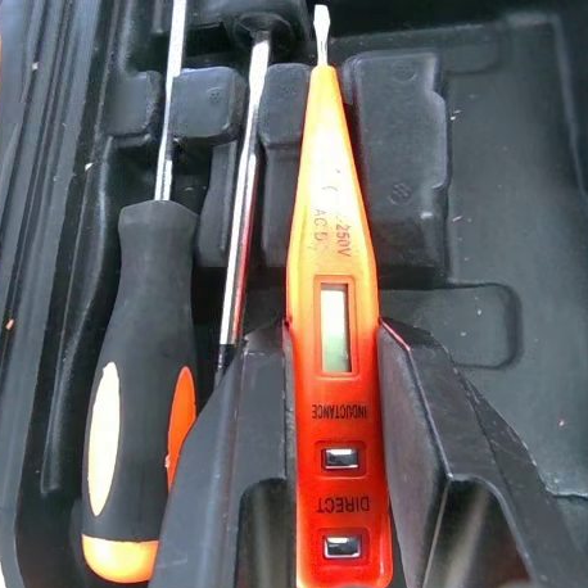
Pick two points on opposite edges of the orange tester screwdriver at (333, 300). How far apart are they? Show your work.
Real size ≈ 1.7 cm
Endpoints: (288, 302), (378, 299)
Size in pixels = √((378 − 288)² + (302 − 299)²) = 90 px
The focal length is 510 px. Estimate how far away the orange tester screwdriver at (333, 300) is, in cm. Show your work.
Distance from the camera = focal length × real size ÷ size in pixels = 510 × 1.7 ÷ 90 = 9.6 cm
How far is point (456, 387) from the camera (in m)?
0.073
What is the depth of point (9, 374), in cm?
11.6
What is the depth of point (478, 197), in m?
0.121
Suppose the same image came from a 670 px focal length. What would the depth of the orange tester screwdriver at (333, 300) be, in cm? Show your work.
Distance from the camera = focal length × real size ÷ size in pixels = 670 × 1.7 ÷ 90 = 12.7 cm
